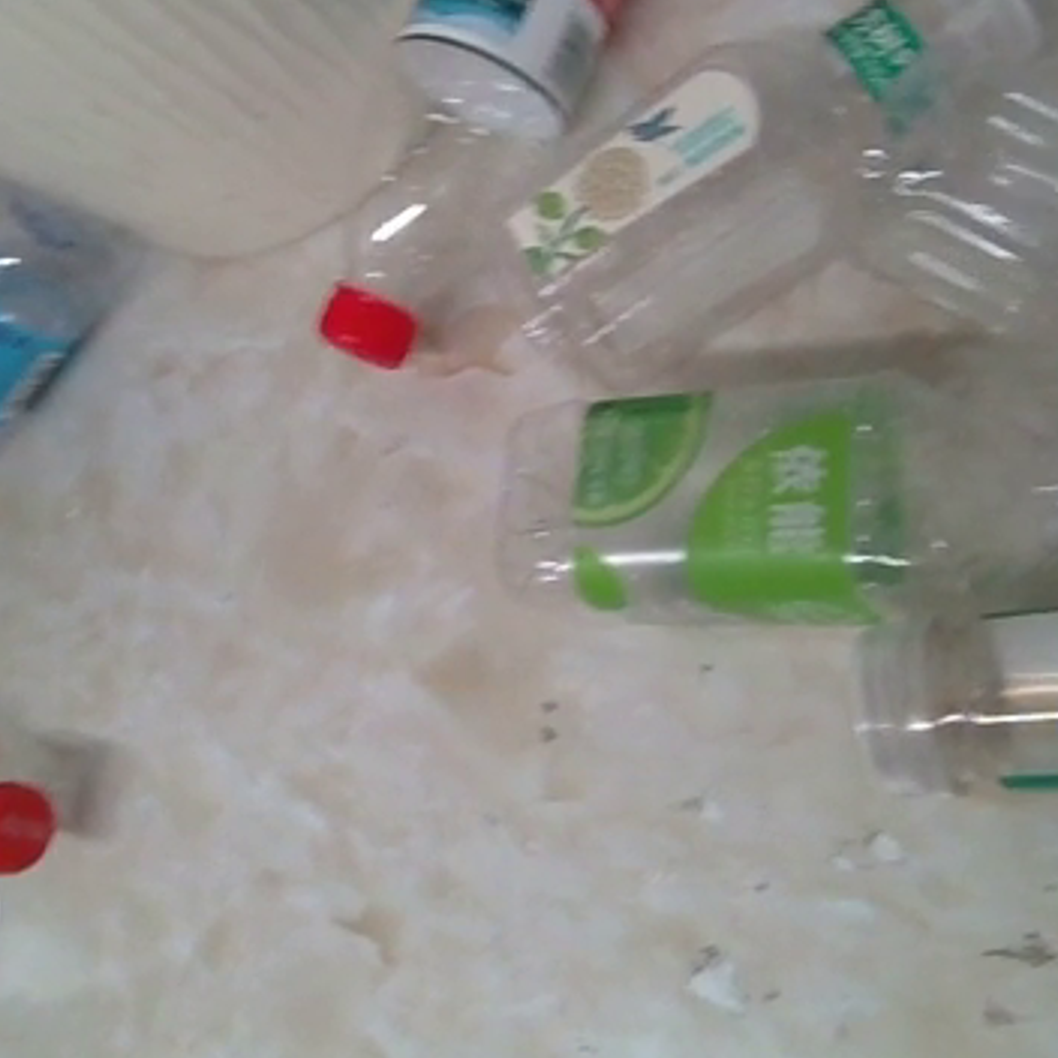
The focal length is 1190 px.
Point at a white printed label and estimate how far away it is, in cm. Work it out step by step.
Location: (701, 124)
Edge pixels: (517, 248), (752, 91)
Span in pixels = √((752 - 517)² + (248 - 91)²) = 283 px
Physical span ≈ 7.8 cm
Depth = focal length · physical span / span in pixels = 1190 · 7.8 / 283 = 32.8 cm
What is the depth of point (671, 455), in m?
0.297
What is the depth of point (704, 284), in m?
0.332
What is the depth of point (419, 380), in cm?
41.8
